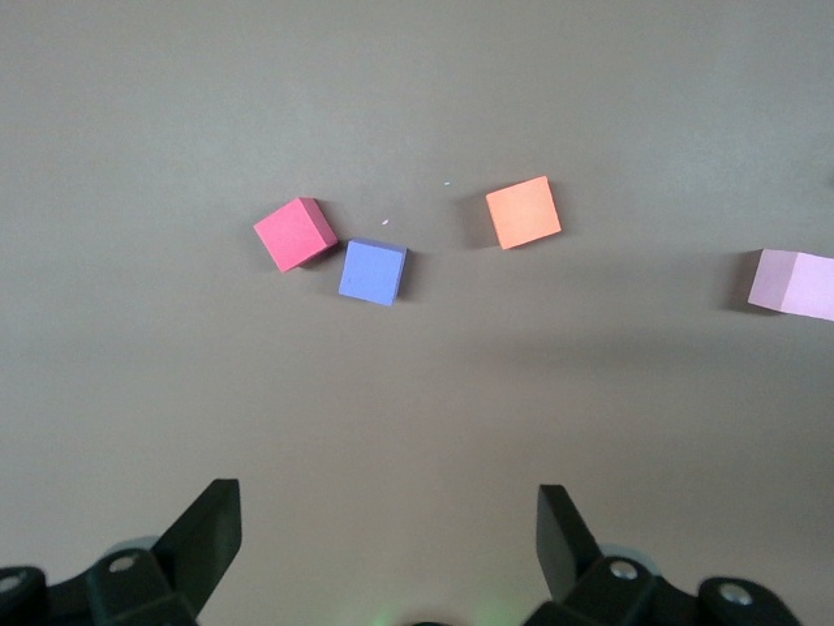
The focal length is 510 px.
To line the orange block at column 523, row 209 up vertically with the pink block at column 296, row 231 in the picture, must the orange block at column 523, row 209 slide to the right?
no
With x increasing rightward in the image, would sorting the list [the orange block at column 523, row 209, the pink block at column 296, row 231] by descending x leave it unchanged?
yes
